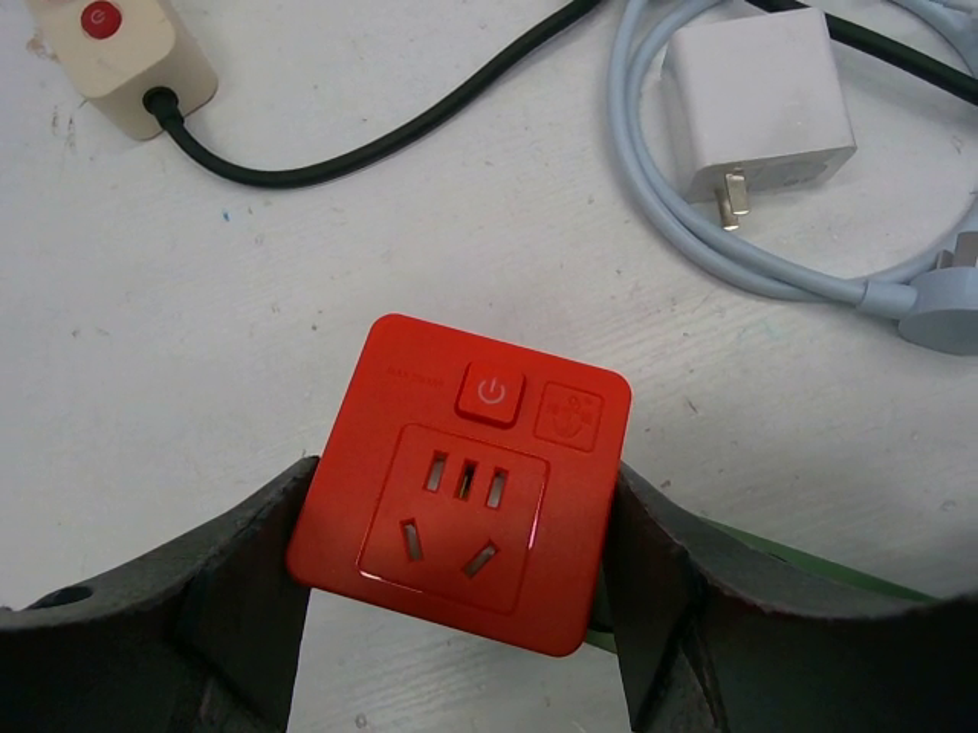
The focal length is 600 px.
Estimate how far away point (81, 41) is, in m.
0.23
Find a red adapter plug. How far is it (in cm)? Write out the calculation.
Position in the image: (456, 507)
Edge pixels: (329, 442), (606, 520)
Size in the image = √((606 - 329)² + (520 - 442)²) = 288 px
True size ≈ 5.7 cm
Depth = focal length × true size / size in the image = 600 × 5.7 / 288 = 11.9 cm
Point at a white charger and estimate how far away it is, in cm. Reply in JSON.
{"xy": [752, 92], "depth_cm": 20.5}
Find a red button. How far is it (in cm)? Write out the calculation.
Position in the image: (491, 393)
Edge pixels: (463, 386), (519, 401)
Size in the image = √((519 - 463)² + (401 - 386)²) = 58 px
True size ≈ 1.2 cm
Depth = focal length × true size / size in the image = 600 × 1.2 / 58 = 12.4 cm
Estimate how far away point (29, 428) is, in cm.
23.5
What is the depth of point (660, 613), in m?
0.10
